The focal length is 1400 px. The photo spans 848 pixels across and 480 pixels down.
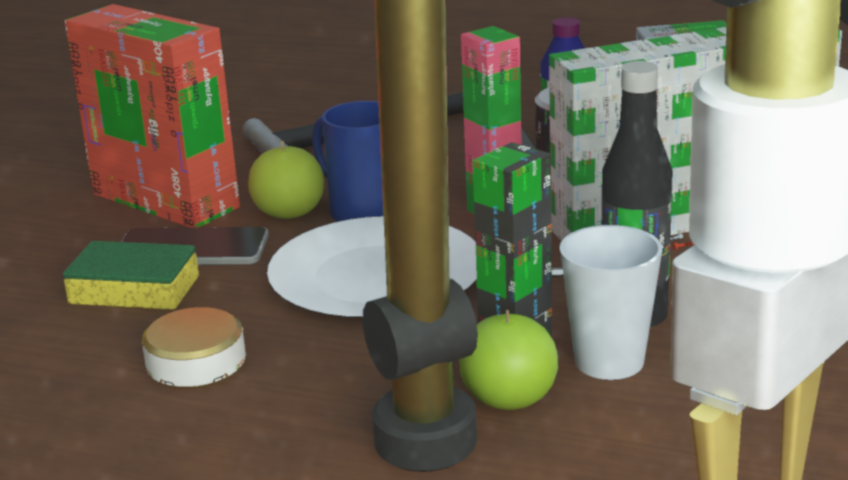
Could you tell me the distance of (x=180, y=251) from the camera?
133.6 centimetres

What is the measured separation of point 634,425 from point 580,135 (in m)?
0.324

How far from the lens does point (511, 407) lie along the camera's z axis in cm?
110.5

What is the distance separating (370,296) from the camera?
4.263ft

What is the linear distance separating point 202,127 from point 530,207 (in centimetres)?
44.3

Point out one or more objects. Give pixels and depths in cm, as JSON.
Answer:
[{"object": "box", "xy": [489, 95], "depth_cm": 137.1}, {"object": "phone", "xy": [209, 242], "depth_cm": 140.8}]

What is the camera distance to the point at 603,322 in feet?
3.707

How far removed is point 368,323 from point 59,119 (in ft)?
2.815

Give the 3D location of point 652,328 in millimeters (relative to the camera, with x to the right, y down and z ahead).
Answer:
(200, 78, 1231)

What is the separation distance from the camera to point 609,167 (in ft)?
3.889

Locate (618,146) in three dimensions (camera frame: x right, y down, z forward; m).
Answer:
(0.163, -0.078, 1.177)

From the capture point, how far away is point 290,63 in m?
1.913

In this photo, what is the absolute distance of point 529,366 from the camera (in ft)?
3.566

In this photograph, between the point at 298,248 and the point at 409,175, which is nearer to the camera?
the point at 409,175

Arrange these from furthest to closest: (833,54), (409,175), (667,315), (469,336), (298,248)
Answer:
1. (298,248)
2. (667,315)
3. (469,336)
4. (409,175)
5. (833,54)

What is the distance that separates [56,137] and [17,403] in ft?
1.993

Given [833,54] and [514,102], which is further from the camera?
[514,102]

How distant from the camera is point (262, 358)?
1216 millimetres
